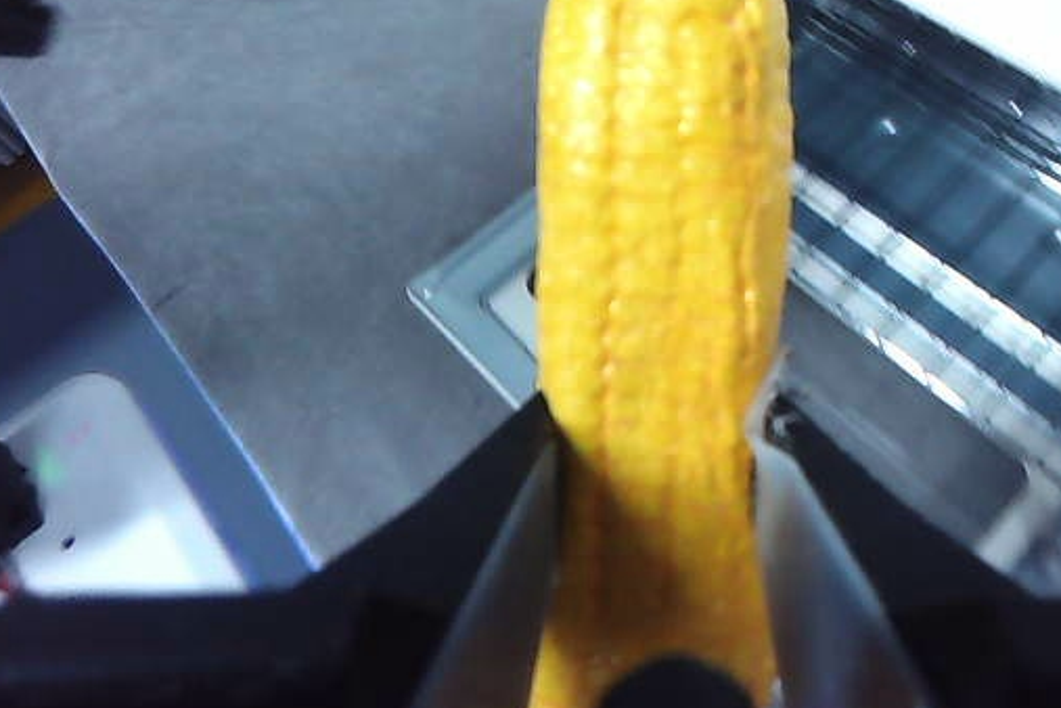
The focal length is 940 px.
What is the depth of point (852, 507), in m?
0.096
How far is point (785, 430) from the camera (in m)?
0.115
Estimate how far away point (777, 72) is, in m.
0.114
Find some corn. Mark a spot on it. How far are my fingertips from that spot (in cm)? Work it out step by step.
Where the fingertips would meet: pixel (660, 415), depth ≈ 13.4 cm
Corn: pixel (662, 258), depth ≈ 11.1 cm
Ahead = object depth - fingertip depth = 11.1 - 13.4 = -2.3 cm
Right of the fingertips ≈ 0.0 cm
Down from the fingertips ≈ -2.3 cm
Straight-line distance = √(ahead² + right² + down²) = √((-2.3)² + 0.0² + (-2.3)²) = 3.3 cm
